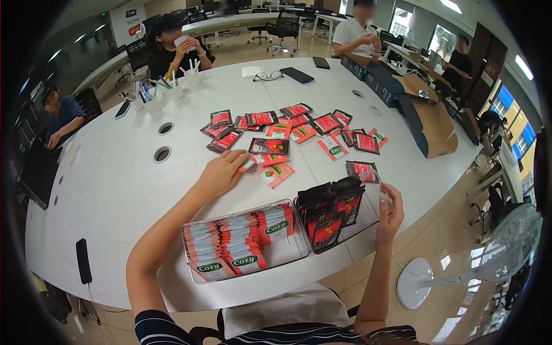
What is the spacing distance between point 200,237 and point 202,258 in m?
0.038

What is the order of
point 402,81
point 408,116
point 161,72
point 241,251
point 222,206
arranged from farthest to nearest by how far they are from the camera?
point 161,72 > point 402,81 > point 408,116 > point 222,206 > point 241,251

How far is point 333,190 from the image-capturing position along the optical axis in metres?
0.308

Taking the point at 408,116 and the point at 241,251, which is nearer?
the point at 241,251

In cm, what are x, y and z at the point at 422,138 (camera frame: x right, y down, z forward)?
(54.7, -12.7, 49.7)

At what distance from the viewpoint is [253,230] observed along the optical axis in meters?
0.280

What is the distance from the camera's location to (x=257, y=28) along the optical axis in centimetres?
305.6

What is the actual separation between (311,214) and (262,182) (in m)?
0.159

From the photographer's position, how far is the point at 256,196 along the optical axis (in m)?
0.393

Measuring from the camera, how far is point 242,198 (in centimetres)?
38.6

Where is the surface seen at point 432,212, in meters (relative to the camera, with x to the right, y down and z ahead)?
(1.370, 0.363, 1.101)

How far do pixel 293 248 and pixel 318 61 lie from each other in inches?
37.85

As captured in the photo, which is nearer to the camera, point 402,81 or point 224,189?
point 224,189

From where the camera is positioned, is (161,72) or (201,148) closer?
(201,148)

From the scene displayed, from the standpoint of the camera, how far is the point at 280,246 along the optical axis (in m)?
0.334

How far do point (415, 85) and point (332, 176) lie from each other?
2.831 feet

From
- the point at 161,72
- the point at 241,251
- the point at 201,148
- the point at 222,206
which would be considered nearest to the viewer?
the point at 241,251

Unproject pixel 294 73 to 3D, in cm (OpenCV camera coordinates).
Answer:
(7.0, -45.2, 72.1)

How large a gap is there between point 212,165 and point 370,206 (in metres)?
0.384

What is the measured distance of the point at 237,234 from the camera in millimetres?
275

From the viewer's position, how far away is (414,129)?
53.5 centimetres

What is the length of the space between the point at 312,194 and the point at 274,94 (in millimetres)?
467

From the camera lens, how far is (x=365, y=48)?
3.656ft
